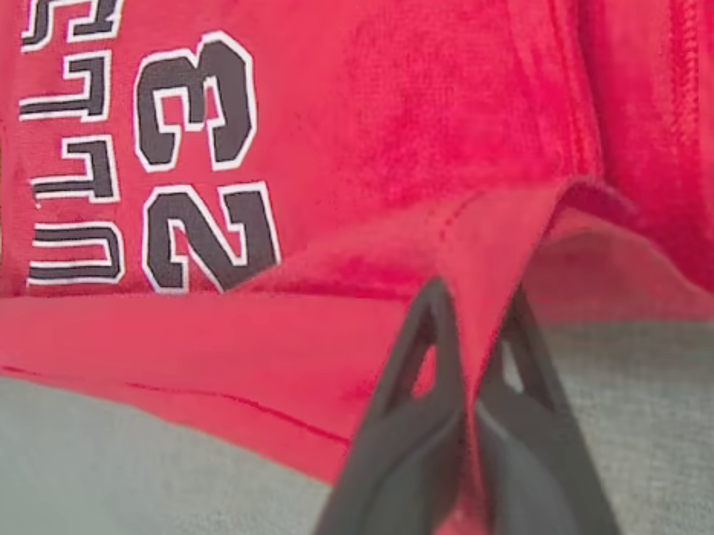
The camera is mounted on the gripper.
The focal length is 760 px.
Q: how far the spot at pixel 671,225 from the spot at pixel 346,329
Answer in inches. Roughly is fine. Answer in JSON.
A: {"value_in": 3}
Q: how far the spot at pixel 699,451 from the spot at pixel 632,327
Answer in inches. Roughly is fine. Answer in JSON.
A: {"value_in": 1}
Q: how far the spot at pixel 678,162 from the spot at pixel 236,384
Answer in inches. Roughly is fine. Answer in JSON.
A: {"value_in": 5}
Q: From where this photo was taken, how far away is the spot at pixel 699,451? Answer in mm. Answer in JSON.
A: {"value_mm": 150}
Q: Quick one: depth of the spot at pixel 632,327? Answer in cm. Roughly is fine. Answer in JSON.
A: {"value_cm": 16}
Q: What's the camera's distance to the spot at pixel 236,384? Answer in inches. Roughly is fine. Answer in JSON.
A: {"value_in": 8}
